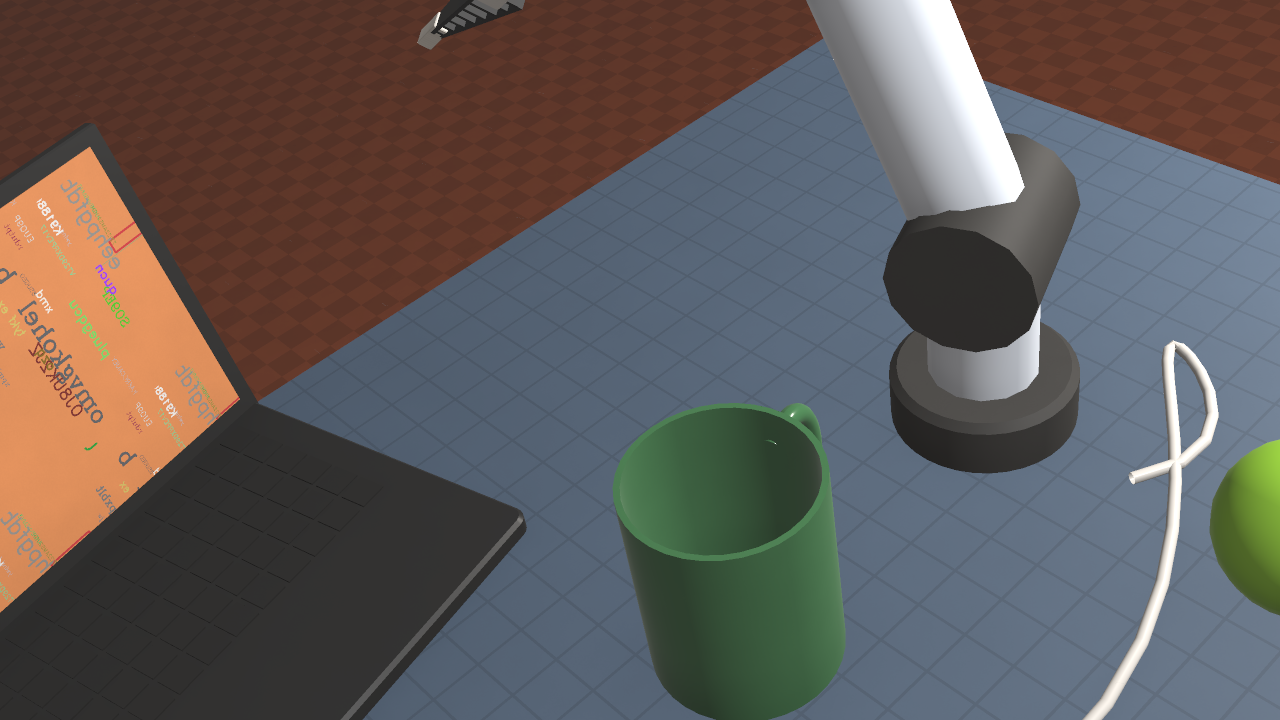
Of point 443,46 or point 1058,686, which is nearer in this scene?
point 1058,686

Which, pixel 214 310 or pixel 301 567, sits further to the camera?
pixel 214 310

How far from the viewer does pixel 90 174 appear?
0.753 meters

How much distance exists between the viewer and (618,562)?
0.731m

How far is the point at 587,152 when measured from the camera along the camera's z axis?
2.493 m

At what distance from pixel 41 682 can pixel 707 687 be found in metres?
0.329

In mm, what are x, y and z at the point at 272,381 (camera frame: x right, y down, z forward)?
(-540, 32, 2158)

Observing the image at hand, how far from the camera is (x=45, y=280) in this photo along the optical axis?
741mm

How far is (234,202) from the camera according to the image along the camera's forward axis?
254.7cm

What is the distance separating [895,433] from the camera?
769 millimetres

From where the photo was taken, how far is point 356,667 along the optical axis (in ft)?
2.268

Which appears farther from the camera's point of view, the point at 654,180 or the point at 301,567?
the point at 654,180

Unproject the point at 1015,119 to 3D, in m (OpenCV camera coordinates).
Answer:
(0.248, -0.159, 0.969)

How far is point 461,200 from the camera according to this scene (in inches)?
96.14

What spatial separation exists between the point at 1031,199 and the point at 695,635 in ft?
0.819

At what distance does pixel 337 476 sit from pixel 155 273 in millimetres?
146

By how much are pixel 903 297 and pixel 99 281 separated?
0.412 m
